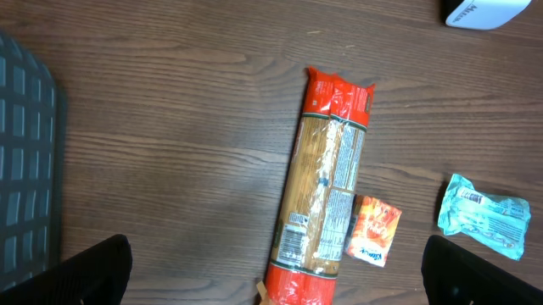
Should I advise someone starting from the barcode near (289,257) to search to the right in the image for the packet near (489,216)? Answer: yes
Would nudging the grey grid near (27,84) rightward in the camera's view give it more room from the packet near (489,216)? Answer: no
